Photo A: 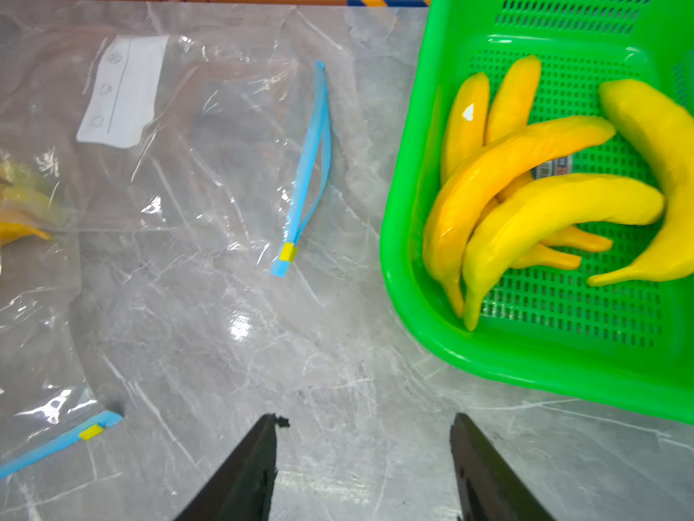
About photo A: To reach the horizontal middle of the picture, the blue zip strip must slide right.
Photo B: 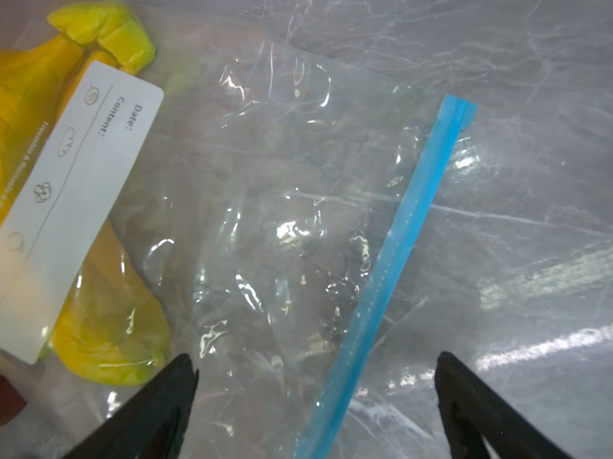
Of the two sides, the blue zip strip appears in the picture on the right.
